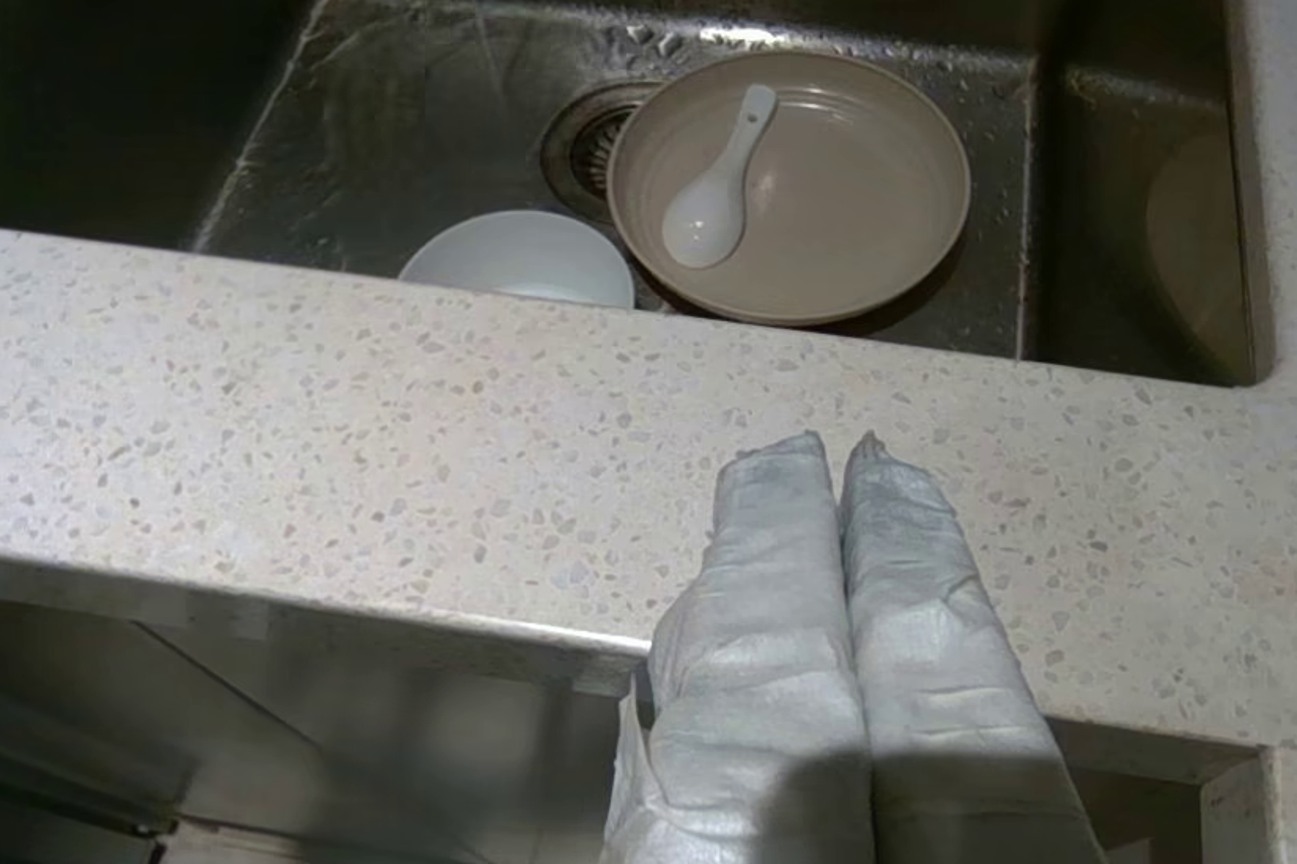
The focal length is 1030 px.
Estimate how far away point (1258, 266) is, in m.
0.31
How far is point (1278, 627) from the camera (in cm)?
25.8
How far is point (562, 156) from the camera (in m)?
0.63
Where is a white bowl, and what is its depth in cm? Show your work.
Position in the image: (520, 254)
Edges: (428, 240), (627, 265)
Apparent size = sqrt((627 - 428)^2 + (265 - 240)^2) = 201 px
Physical size: about 10.8 cm
Depth = focal length * physical size / apparent size = 1030 * 10.8 / 201 = 55.3 cm
